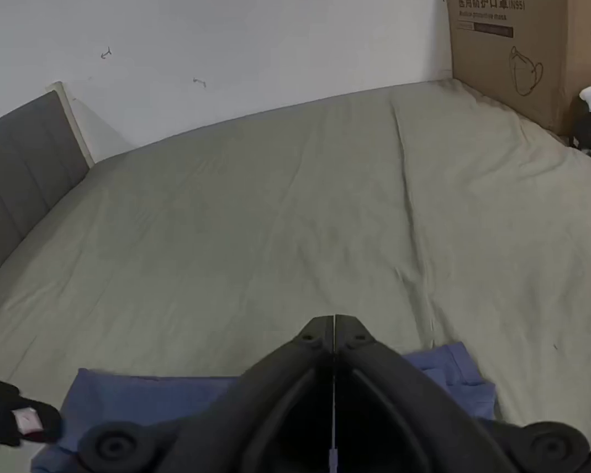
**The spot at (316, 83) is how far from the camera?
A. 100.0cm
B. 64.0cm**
A

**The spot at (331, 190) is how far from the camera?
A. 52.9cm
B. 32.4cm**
A

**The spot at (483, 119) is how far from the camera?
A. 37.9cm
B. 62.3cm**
B

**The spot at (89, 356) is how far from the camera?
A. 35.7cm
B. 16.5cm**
A

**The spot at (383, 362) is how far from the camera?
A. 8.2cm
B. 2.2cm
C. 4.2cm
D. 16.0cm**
A

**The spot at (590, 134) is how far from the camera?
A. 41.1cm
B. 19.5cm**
A

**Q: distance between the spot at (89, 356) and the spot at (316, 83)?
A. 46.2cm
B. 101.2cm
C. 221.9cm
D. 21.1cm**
B

